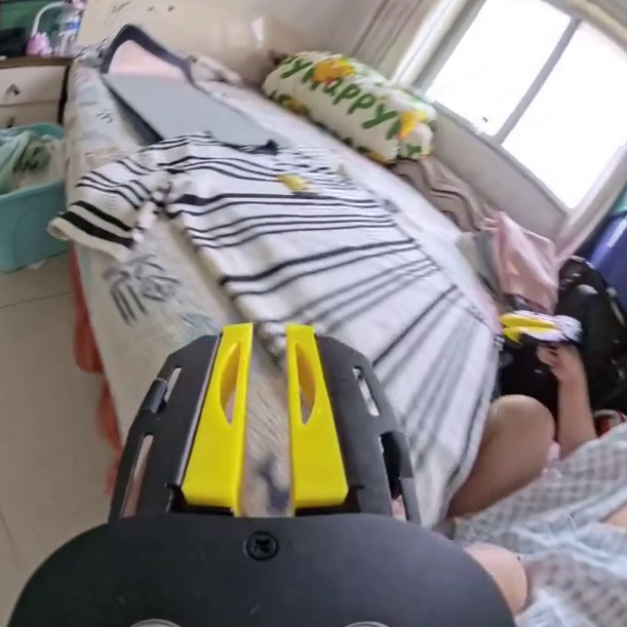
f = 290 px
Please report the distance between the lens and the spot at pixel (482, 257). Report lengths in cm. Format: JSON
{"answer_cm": 100.1}
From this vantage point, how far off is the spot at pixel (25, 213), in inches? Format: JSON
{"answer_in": 18.9}
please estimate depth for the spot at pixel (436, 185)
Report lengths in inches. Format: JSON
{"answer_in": 61.3}
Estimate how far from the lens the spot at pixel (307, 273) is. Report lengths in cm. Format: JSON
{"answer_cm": 35.6}
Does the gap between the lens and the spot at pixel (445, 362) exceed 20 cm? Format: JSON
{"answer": true}
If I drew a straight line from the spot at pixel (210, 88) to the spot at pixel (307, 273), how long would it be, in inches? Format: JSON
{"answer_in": 58.3}
